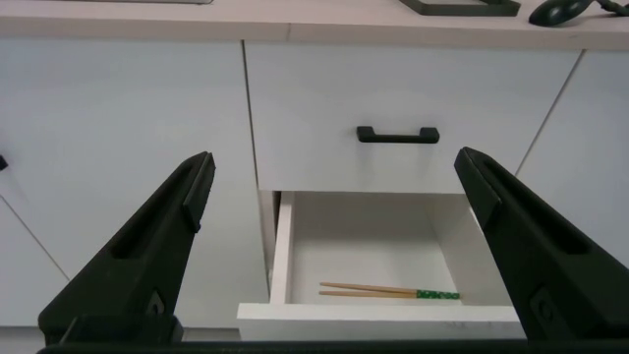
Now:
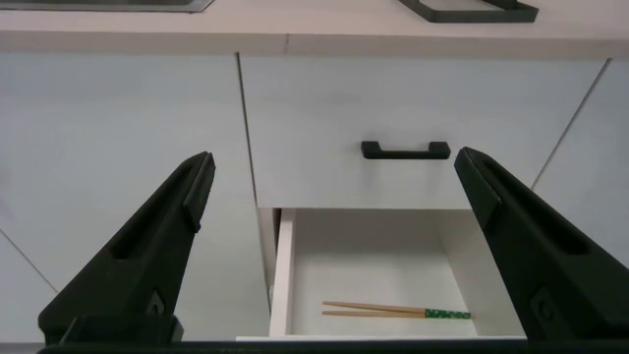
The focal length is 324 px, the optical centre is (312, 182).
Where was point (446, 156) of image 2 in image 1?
[436, 141]
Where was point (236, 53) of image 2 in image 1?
[241, 41]
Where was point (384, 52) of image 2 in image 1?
[378, 41]
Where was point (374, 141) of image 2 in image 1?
[369, 126]
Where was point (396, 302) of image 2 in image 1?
[390, 283]
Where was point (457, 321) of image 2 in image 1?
[447, 301]
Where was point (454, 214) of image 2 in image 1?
[445, 198]
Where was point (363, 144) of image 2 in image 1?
[358, 128]
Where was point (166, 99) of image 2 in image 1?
[175, 85]
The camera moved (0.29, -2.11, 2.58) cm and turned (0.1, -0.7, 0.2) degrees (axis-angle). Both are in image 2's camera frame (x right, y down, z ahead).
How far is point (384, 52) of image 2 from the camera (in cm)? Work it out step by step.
Same point in image 1: (378, 41)
Lens distortion: small
Corrected for the turn = (378, 41) rotated by (-0.1, 0.7, -0.2) degrees = (382, 41)
Parallax in y = 41 − 52 = -11 px
Pixels from centre = 41 − 182 = -141 px
Depth = (focal length × move down − pixels from centre × move ahead) ÷ parallax = (324 × (-2.11) − (-141) × 2.58) ÷ (-11) = (-683.64 − (-363.78)) ÷ (-11) = -319.86 ÷ (-11) = 29.1 cm
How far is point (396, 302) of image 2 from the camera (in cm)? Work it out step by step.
Same point in image 1: (390, 283)
Lens distortion: small
Corrected for the turn = (390, 283) rotated by (-0.1, 0.7, -0.2) degrees = (395, 284)
Parallax in y = 284 − 302 = -18 px
Pixels from centre = 284 − 182 = 102 px
Depth = (focal length × move down − pixels from centre × move ahead) ÷ parallax = (324 × (-2.11) − 102 × 2.58) ÷ (-18) = (-683.64 − 263.16) ÷ (-18) = -946.8 ÷ (-18) = 52.6 cm
